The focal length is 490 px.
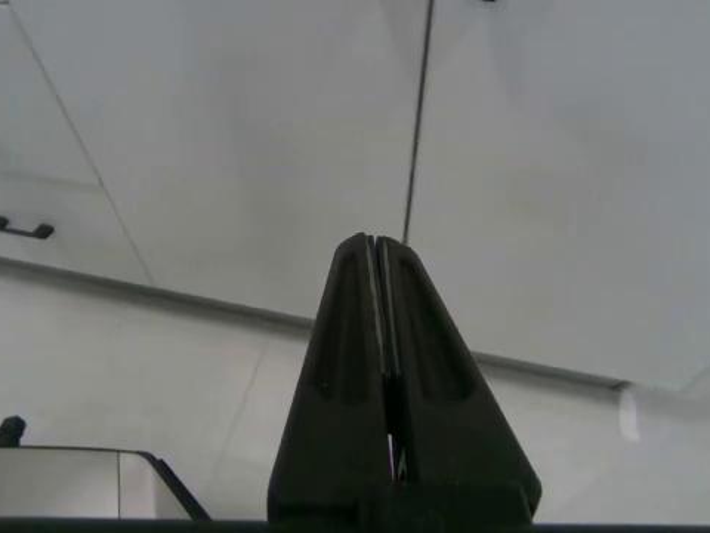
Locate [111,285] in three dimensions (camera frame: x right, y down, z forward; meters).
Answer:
(-0.444, 0.034, 0.868)

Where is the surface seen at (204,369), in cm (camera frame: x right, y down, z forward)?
(-24.0, 16.5, 76.8)

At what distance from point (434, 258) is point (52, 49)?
45.4 cm

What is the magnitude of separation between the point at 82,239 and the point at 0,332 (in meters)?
0.288

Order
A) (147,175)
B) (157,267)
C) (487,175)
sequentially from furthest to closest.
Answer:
1. (157,267)
2. (147,175)
3. (487,175)

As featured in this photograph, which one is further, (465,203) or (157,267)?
(157,267)

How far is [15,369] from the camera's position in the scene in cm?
76.9

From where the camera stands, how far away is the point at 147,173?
0.564 metres

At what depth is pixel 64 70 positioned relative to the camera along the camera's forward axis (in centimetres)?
47.6

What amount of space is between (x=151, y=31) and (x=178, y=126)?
0.098 metres

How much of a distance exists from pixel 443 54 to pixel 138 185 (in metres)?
0.392

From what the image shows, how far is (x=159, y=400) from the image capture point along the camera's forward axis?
0.737 metres

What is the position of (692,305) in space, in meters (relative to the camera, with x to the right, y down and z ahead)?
(0.368, 0.043, 0.535)

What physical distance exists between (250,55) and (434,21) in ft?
0.529

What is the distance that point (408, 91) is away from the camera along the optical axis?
0.425 meters

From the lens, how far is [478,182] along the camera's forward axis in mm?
482

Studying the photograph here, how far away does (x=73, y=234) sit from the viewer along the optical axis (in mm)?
691

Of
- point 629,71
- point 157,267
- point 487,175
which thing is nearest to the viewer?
point 629,71

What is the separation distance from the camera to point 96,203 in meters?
0.625

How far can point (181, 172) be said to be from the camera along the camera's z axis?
550mm

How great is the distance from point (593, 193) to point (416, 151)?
17.1 cm

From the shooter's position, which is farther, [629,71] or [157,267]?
[157,267]

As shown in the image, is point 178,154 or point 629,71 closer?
point 629,71
